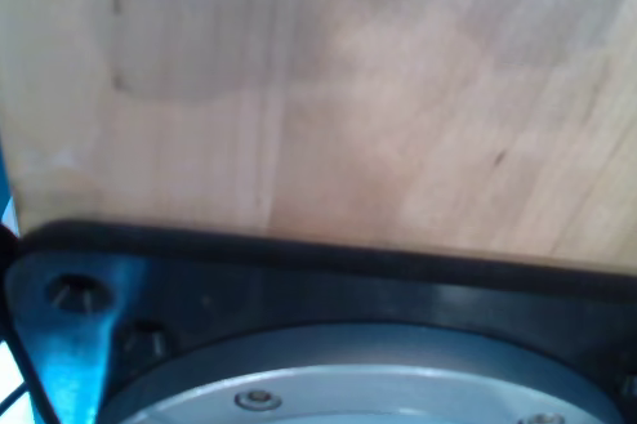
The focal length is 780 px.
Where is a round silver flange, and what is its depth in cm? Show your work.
Position in the image: (382, 378)
Edges: (139, 378), (584, 378)
Apparent span = 584 − 139 = 445 px
True span ≈ 8.4 cm
Distance from the camera = focal length × true span / apparent span = 780 × 8.4 / 445 = 14.7 cm
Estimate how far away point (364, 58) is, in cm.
11.1
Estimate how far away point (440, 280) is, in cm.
13.9
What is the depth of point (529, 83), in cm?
11.4
